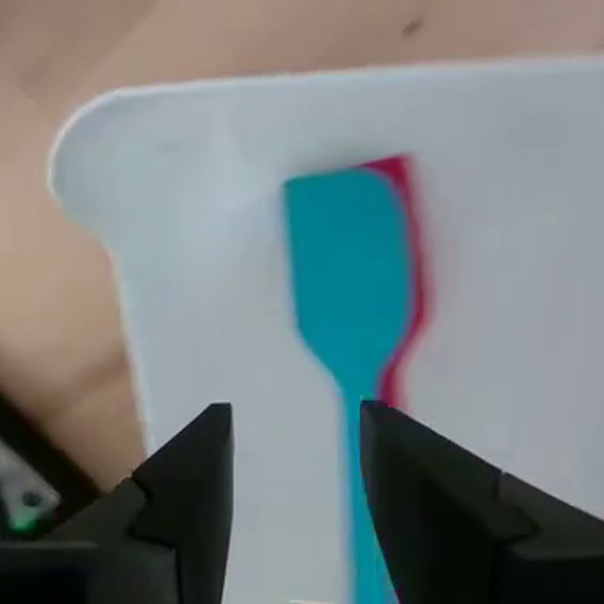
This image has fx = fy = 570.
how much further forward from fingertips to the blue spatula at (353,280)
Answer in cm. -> Roughly 7.4 cm
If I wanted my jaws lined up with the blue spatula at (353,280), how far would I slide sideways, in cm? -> Right by 2.6 cm
